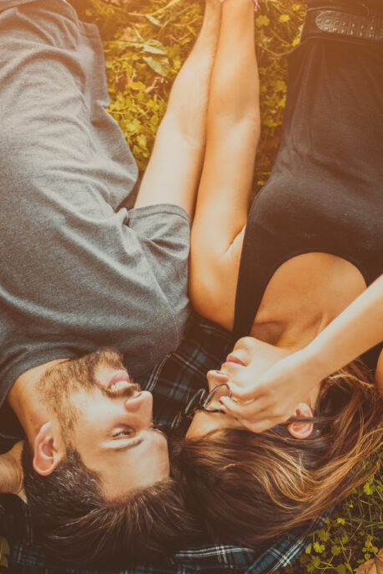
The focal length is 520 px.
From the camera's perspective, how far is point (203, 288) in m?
3.27

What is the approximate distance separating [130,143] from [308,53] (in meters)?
1.33

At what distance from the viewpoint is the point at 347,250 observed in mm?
2868

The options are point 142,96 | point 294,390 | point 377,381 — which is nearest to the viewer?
point 294,390

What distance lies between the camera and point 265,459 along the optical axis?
2885 mm

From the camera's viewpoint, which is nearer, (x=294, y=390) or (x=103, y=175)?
(x=294, y=390)

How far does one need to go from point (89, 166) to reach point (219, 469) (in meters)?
1.93

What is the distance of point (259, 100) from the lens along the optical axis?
381 cm

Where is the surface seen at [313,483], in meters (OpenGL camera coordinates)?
(0.72, -1.16, -2.94)

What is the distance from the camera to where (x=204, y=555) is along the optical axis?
3.15 meters

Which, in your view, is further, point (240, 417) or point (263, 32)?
point (263, 32)

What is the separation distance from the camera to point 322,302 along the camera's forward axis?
2.98 meters

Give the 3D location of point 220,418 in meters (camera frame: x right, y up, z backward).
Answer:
(0.17, -0.78, -3.00)

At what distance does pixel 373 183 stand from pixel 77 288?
68.2 inches

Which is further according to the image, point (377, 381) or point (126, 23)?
point (126, 23)

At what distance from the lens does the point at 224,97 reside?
11.7ft

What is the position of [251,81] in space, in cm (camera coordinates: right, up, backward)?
(41, 137, -363)

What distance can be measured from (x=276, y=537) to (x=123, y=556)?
927 mm

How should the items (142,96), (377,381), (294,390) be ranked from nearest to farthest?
(294,390) < (377,381) < (142,96)

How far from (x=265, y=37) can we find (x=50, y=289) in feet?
8.09

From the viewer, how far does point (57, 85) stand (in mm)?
3289

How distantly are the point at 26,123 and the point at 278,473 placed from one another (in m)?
2.42

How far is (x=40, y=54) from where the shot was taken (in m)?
3.27
